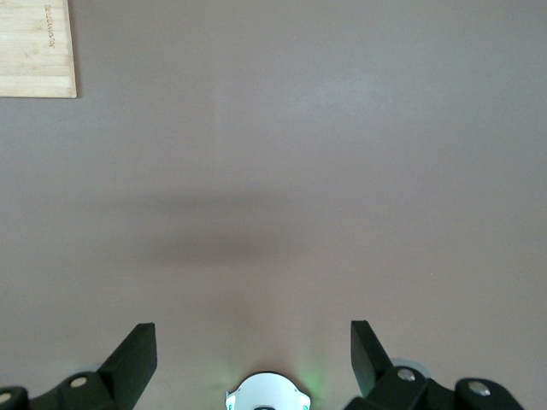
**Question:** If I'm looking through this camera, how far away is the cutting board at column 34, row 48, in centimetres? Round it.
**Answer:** It's roughly 60 centimetres from the lens.

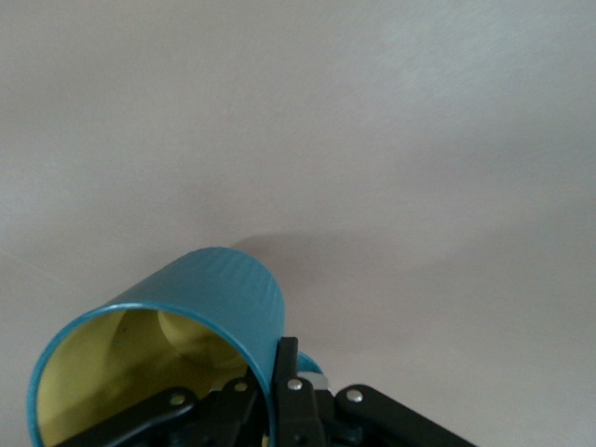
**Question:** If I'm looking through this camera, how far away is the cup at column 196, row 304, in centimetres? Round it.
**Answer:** It's roughly 12 centimetres from the lens.

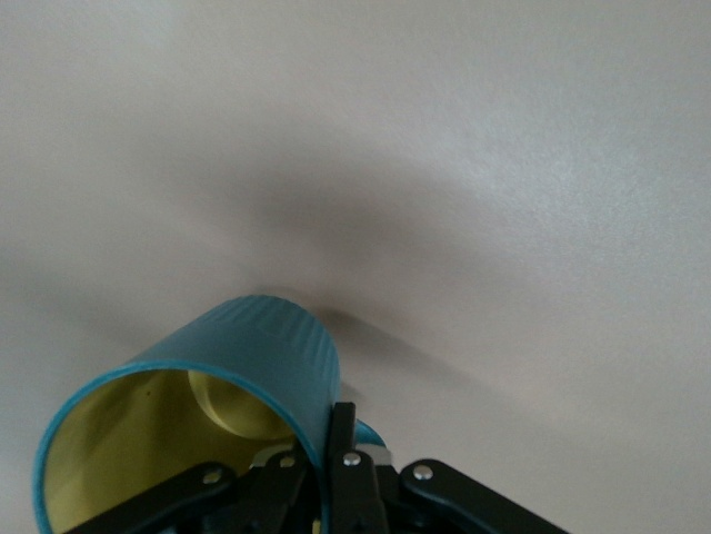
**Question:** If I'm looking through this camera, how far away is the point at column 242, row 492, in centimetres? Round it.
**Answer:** It's roughly 11 centimetres from the lens.

